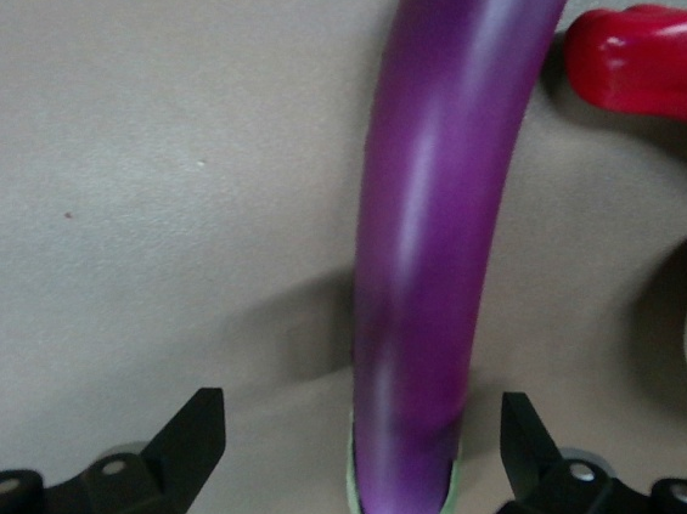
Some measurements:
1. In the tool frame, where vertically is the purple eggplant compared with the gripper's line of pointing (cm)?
up by 11.8 centimetres
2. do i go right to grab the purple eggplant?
yes
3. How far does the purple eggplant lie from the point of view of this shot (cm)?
10.4 centimetres
